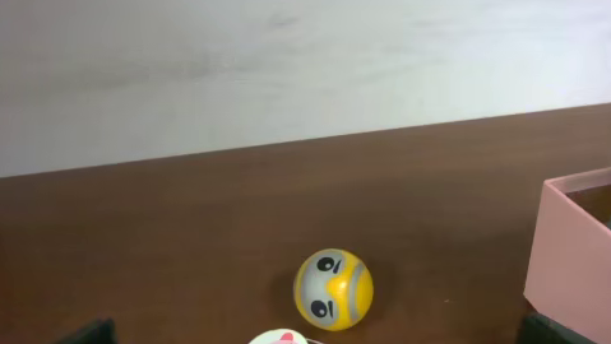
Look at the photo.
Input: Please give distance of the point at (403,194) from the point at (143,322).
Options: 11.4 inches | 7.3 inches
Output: 11.4 inches
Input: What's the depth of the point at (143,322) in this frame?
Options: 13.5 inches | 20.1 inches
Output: 13.5 inches
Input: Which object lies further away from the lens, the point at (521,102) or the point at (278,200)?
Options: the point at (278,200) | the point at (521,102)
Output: the point at (521,102)
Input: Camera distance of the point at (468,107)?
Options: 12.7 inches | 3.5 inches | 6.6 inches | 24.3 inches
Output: 24.3 inches
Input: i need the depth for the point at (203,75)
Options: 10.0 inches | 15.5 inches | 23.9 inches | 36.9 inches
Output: 23.9 inches
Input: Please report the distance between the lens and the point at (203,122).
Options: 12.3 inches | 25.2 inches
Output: 25.2 inches
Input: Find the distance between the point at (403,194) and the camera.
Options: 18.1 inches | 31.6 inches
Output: 18.1 inches
